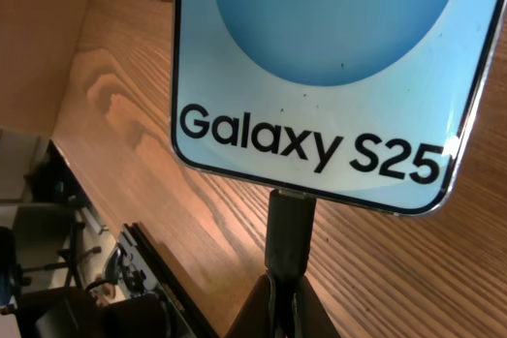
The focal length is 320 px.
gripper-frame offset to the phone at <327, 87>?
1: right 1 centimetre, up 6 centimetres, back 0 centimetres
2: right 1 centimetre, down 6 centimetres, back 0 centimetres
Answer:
1
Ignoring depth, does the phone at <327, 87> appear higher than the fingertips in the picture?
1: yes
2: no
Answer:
1
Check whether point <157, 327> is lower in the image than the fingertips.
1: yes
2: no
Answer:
1
